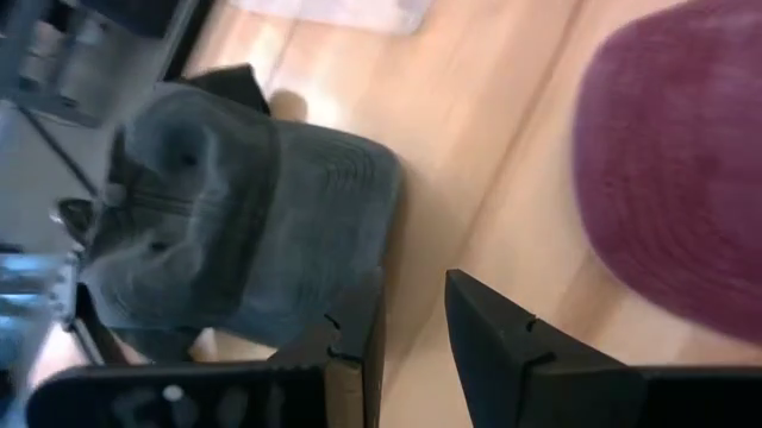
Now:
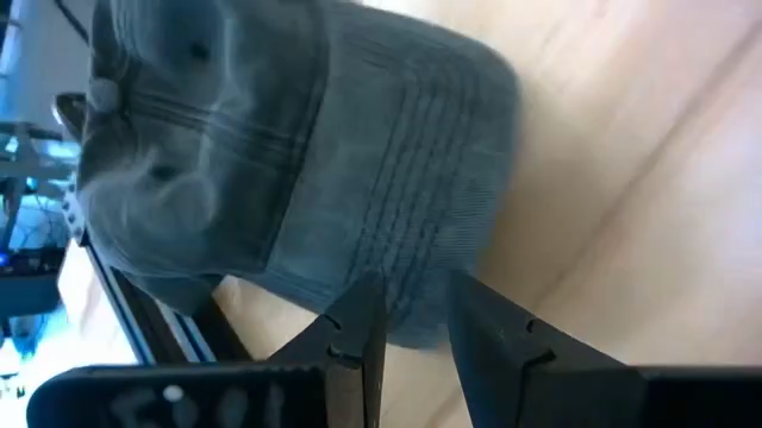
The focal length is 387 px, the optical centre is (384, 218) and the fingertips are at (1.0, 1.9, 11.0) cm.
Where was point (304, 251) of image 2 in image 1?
[264, 287]
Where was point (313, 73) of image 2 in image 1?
[269, 168]
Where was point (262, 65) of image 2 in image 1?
[235, 166]
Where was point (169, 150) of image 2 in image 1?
[161, 232]
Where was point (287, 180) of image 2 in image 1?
[251, 241]
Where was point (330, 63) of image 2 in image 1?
[281, 162]
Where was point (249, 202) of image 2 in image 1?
[226, 258]
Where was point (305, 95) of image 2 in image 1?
[263, 183]
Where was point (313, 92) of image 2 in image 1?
[269, 180]
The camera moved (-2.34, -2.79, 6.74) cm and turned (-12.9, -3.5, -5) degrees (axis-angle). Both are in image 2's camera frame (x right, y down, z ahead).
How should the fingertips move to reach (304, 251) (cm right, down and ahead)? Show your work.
Match in image 1: (264, 287)
Lens distortion: small
Corrected for the turn = (264, 287) rotated by (12.9, 3.5, 5) degrees = (289, 189)
Shift in y = 189 - 251 = -62 px
Pixels from centre = 189 - 218 = -29 px
Depth = (focal length * move down - pixels from centre * move ahead) / shift = (387 * (-2.79) - (-29) * 6.74) / (-62) = (-1079.73 - (-195.46)) / (-62) = -884.27 / (-62) = 14.3 cm
Right of the camera = (x - centre x) * depth / focal length = (304 - 384) * 14.3 / 387 = -3.0 cm
Down from the camera = (y - centre y) * depth / focal length = (251 - 218) * 14.3 / 387 = 1.2 cm
Offset = (right, down, depth) - fingertips = (-3.0, 1.2, 14.3) - (1.0, 1.9, 11.0) = (-4.0, -0.7, 3.3) cm
Is that point where the fingertips would close? no
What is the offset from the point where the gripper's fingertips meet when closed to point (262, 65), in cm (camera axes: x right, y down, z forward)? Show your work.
Match in image 1: (235, 166)
Lens distortion: small
Corrected for the turn = (235, 166) rotated by (12.9, 3.5, 5) degrees = (263, 63)
Shift in y = 63 - 65 = -2 px, too small to triangulate
Depth by eye: about 12.6 cm
Right of the camera = (x - centre x) * depth / focal length = (262 - 384) * 12.6 / 387 = -4.0 cm
Down from the camera = (y - centre y) * depth / focal length = (65 - 218) * 12.6 / 387 = -5.0 cm
Offset = (right, down, depth) - fingertips = (-4.0, -5.0, 12.6) - (1.0, 1.9, 11.0) = (-5.0, -6.9, 1.6) cm
Is that point where the fingertips would close? no
